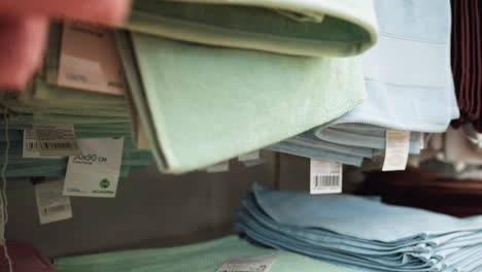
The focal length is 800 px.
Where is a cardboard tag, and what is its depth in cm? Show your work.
Pixel: (90, 59)
Edge pixels: (67, 22), (111, 94)
Size in pixels = sqrt((111 - 67)^2 + (94 - 22)^2) = 84 px
Physical size ≈ 7.6 cm
Depth = focal length * physical size / size in pixels = 800 * 7.6 / 84 = 72.4 cm
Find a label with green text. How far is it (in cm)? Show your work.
Pixel: (95, 169)
Edge pixels: (74, 195), (119, 138)
Size in pixels = sqrt((119 - 74)^2 + (195 - 138)^2) = 73 px
Physical size ≈ 9.4 cm
Depth = focal length * physical size / size in pixels = 800 * 9.4 / 73 = 103.0 cm
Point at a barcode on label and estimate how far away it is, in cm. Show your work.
Pixel: (50, 145)
Edge pixels: (25, 145), (77, 146)
Size in pixels = sqrt((77 - 25)^2 + (146 - 145)^2) = 52 px
Physical size ≈ 6.1 cm
Depth = focal length * physical size / size in pixels = 800 * 6.1 / 52 = 93.8 cm
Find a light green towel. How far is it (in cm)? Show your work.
Pixel: (229, 98)
Edge pixels: (134, 98), (363, 96)
Size in pixels = sqrt((363 - 134)^2 + (98 - 96)^2) = 229 px
Physical size ≈ 20.8 cm
Depth = focal length * physical size / size in pixels = 800 * 20.8 / 229 = 72.7 cm
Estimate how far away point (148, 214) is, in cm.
136.8
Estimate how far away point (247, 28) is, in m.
0.737
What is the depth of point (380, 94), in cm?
98.9
